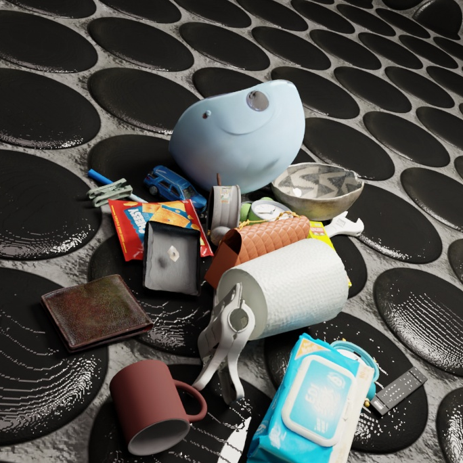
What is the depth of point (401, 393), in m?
0.95
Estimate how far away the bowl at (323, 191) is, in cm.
121.2
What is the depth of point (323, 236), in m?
1.09
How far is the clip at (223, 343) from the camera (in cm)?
81.5
